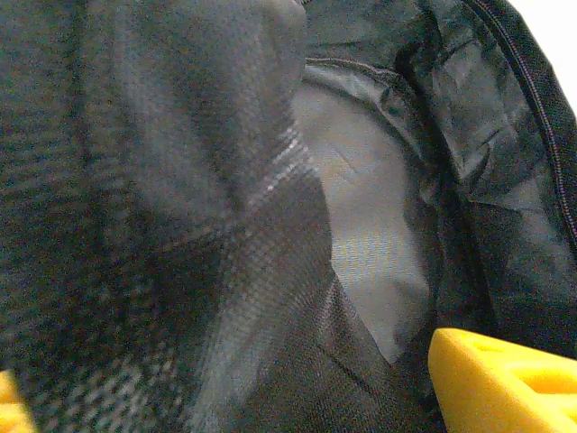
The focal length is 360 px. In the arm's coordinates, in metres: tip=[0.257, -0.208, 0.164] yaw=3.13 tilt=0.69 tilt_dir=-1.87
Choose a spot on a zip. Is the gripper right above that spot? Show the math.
Zip: at (508, 40)
Where the gripper would land: (251, 312)
Gap right in the image ≈ 0.127 m
Gap up in the image ≈ 0.141 m
Image right, in the arm's axes = (cos(yaw), sin(yaw)) = (cos(3.13), sin(3.13)) = (-1.000, 0.012)
Image up, in the arm's axes = (-sin(yaw), cos(yaw)) = (-0.012, -1.000)
Move = gap right × image right + gap up × image up = 0.127 × (-1.000, 0.012) + 0.141 × (-0.012, -1.000) = (-0.129, -0.139) m
Target = tip + move = (0.257, -0.208) + (-0.129, -0.139) = (0.128, -0.347) m
Length of the move = √((-0.129)² + (-0.139)²) = 0.190 m
Lined up (within 0.02 m)? 0.190 ≥ 0.02, so no
